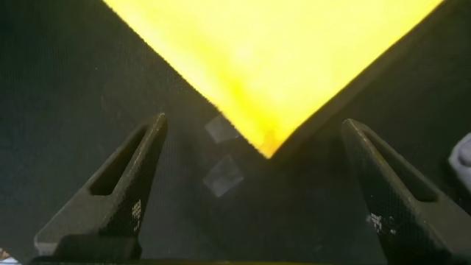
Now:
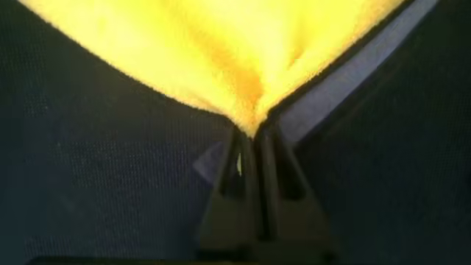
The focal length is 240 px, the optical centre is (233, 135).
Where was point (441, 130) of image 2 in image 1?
[416, 120]
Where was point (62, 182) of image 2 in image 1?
[102, 129]
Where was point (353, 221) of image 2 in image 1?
[333, 191]
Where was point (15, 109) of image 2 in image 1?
[74, 68]
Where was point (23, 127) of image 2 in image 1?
[78, 83]
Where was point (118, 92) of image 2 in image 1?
[153, 62]
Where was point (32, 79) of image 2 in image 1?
[90, 45]
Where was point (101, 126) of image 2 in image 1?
[137, 87]
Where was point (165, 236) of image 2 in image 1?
[176, 184]
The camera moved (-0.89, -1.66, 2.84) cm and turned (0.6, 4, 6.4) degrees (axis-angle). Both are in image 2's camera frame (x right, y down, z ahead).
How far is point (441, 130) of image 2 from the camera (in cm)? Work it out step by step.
Same point in image 1: (416, 120)
Lens distortion: small
Without the rotation = (416, 120) rotated by (-0.6, -4, -6.4) degrees = (388, 105)
Shift in x = 388 - 441 = -53 px
Pixels from centre = 388 - 233 = 155 px
Depth = (focal length * move right - pixels from centre * move ahead) / shift = (240 * (-0.89) - 155 * 2.84) / (-53) = (-213.6 - 440.2) / (-53) = -653.8 / (-53) = 12.3 cm
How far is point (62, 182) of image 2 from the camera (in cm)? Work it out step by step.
Same point in image 1: (102, 129)
Lens distortion: small
Without the rotation = (102, 129) rotated by (-0.6, -4, -6.4) degrees = (80, 148)
Shift in y = 148 - 182 = -34 px
Pixels from centre = 148 - 135 = 13 px
Depth = (focal length * move down - pixels from centre * move ahead) / shift = (240 * (-1.66) - 13 * 2.84) / (-34) = (-398.4 - 36.92) / (-34) = -435.32 / (-34) = 12.8 cm
